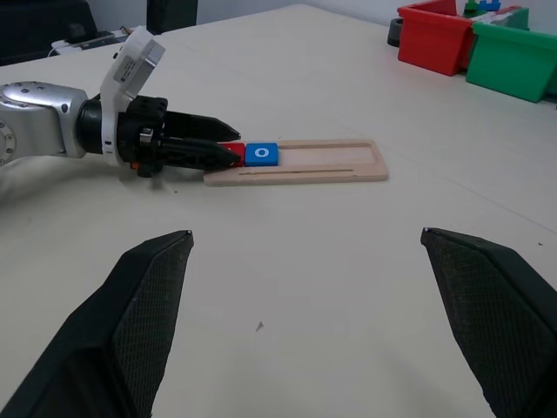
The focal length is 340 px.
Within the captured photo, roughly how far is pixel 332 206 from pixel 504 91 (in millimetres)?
376

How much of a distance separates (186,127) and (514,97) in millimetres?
452

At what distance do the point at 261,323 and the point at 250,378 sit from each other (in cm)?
3.1

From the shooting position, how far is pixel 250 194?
29.5 centimetres

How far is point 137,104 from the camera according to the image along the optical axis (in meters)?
0.295

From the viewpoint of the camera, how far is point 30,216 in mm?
272

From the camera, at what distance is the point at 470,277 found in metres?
0.079

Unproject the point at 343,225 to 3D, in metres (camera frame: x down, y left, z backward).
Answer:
(0.013, -0.054, -0.268)

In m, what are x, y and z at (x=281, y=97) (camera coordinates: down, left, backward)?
(-0.143, -0.011, -0.442)

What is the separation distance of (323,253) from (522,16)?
57.8 cm

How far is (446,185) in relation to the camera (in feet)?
1.005

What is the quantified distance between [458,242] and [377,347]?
125 millimetres

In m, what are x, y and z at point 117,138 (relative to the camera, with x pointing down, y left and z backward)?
(-0.056, 0.124, -0.275)

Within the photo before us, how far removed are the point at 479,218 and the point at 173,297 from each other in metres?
0.267

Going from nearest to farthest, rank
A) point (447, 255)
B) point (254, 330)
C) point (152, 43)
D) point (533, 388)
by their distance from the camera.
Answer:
point (533, 388) < point (447, 255) < point (254, 330) < point (152, 43)

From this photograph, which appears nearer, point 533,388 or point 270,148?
point 533,388

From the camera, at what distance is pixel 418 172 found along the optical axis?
1.058 feet

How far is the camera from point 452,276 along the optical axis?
8.7 centimetres

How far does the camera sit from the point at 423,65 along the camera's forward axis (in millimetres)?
549

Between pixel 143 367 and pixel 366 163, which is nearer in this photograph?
pixel 143 367

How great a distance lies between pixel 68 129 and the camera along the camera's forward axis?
10.72 inches

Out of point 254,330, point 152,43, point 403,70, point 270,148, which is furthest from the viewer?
point 403,70
